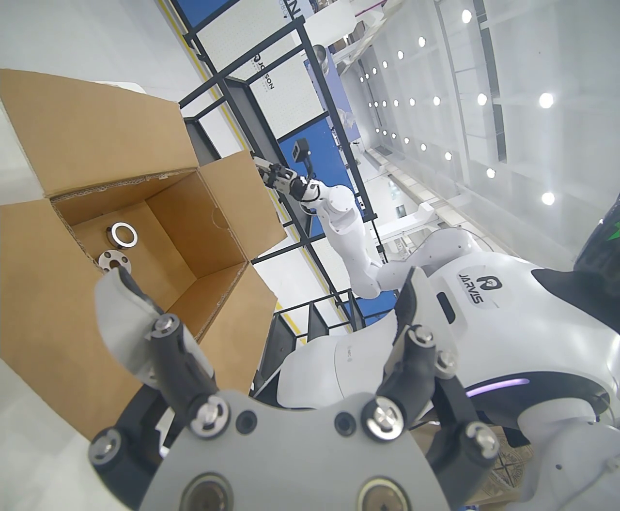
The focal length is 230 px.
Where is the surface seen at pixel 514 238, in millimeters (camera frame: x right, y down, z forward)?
(4350, -419, 4402)

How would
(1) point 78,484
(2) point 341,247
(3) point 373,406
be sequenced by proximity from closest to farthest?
(3) point 373,406
(1) point 78,484
(2) point 341,247

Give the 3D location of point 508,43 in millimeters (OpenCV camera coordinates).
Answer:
(3278, -3344, 3119)

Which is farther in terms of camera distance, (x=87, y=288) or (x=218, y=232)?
(x=218, y=232)

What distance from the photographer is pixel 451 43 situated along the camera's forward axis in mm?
3882

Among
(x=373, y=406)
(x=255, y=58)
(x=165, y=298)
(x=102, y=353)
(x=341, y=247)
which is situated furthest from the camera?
(x=255, y=58)

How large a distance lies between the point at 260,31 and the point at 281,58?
1.940 m

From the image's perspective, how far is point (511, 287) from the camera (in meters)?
0.344

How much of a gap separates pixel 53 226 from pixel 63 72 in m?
1.522

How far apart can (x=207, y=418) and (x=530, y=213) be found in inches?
239.13

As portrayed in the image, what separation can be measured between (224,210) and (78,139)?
0.278 m

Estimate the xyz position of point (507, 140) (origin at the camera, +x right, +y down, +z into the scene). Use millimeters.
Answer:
(3899, -2205, 3989)

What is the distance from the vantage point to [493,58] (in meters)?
3.477

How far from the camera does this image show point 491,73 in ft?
11.951

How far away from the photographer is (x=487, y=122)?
4066 mm

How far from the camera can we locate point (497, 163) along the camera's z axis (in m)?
4.313

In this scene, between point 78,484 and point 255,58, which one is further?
point 255,58

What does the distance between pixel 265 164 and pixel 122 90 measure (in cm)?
33.8

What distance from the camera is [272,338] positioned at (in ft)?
6.067

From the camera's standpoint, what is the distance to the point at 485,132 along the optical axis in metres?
4.184

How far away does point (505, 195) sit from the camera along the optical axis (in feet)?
14.644

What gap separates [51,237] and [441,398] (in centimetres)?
30.1

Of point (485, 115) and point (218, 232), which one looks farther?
point (485, 115)
